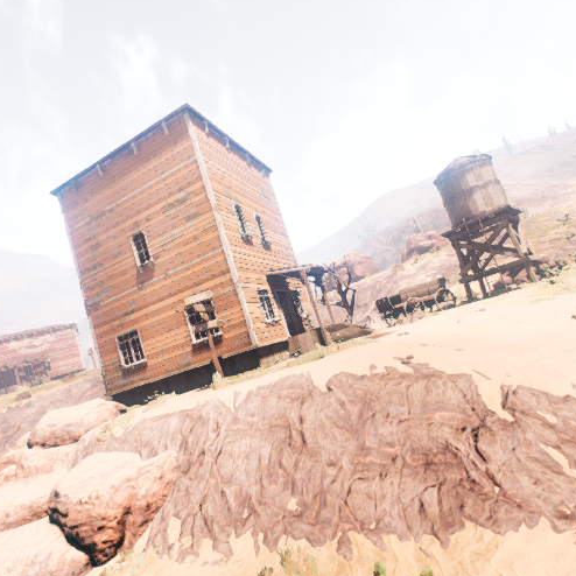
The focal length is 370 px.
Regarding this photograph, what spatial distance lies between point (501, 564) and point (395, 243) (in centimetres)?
6781

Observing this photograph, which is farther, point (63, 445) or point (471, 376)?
point (63, 445)

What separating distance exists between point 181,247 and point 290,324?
29.2 ft

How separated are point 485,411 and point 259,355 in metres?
9.74

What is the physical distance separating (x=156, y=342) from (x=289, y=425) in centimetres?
1050

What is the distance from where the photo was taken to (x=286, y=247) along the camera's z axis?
70.1 ft

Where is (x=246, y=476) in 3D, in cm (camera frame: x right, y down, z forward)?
(-78, 350, 679)

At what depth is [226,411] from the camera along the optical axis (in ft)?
27.2

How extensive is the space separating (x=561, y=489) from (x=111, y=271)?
1721 centimetres

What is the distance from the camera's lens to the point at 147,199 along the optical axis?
1625 cm

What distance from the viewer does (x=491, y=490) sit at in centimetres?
461

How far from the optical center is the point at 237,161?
1902 centimetres

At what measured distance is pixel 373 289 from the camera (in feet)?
120

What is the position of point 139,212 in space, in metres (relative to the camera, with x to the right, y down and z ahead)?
(-6.56, -3.28, 16.43)

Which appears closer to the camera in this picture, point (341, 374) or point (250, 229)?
point (341, 374)

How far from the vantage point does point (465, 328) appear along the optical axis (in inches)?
449

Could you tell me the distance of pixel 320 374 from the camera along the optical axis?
7.77 meters

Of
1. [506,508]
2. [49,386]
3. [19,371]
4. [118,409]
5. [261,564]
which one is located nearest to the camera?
[506,508]

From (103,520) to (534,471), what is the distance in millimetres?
7321

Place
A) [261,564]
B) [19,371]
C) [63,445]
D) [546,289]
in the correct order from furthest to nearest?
1. [19,371]
2. [546,289]
3. [63,445]
4. [261,564]

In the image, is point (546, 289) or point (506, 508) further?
point (546, 289)

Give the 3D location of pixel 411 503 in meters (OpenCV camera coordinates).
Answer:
(1.66, 2.93, 4.99)

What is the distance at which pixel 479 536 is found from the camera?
168 inches
